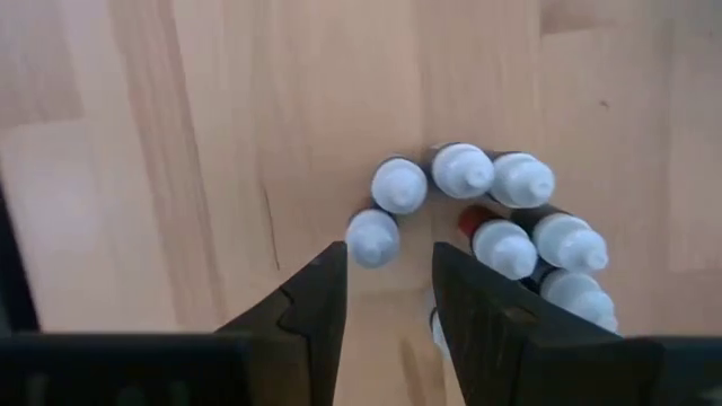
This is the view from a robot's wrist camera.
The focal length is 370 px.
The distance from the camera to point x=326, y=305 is 7.5 cm.
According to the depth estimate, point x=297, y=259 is 15.6 cm from the camera.
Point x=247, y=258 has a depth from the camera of 15.7 cm.
